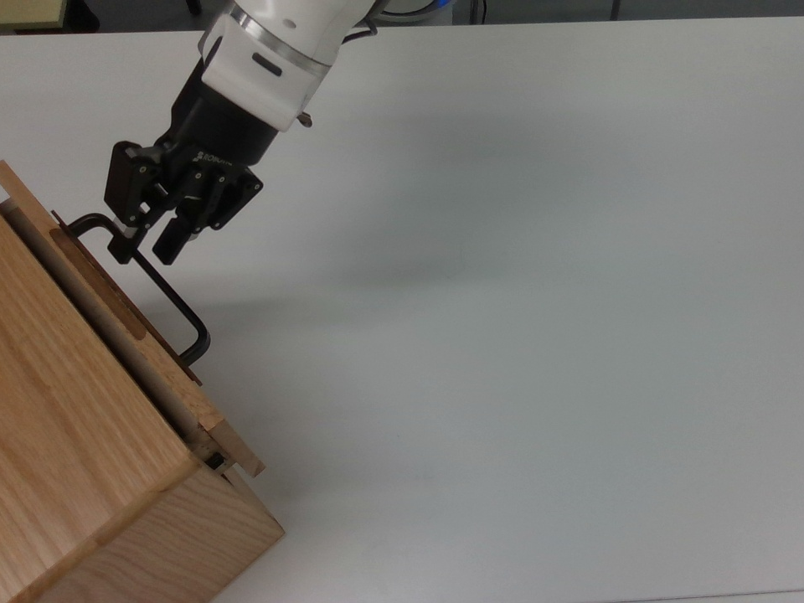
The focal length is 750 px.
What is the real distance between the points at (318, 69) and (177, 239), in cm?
20.3
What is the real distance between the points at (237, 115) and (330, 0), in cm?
10.8
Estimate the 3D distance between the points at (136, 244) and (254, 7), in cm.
21.3
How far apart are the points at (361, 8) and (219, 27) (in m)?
0.099
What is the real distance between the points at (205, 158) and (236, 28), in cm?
11.4
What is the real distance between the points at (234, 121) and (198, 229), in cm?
12.6
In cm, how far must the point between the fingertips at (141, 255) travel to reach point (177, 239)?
3.2
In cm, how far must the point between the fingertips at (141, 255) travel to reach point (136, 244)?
3.5
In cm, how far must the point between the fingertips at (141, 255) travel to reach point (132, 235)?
4.0
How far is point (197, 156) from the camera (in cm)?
57.4
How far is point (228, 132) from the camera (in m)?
0.552
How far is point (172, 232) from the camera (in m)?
0.640
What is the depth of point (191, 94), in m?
0.550
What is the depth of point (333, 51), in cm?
55.0
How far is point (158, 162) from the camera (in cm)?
55.9
